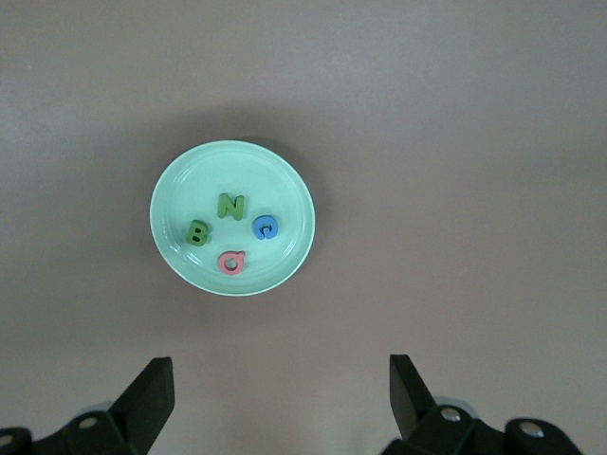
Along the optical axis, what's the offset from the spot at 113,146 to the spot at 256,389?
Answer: Around 0.128 meters deeper.
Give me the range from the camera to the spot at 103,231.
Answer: Around 0.467 meters.
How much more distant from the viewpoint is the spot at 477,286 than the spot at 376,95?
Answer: Roughly 0.089 meters.
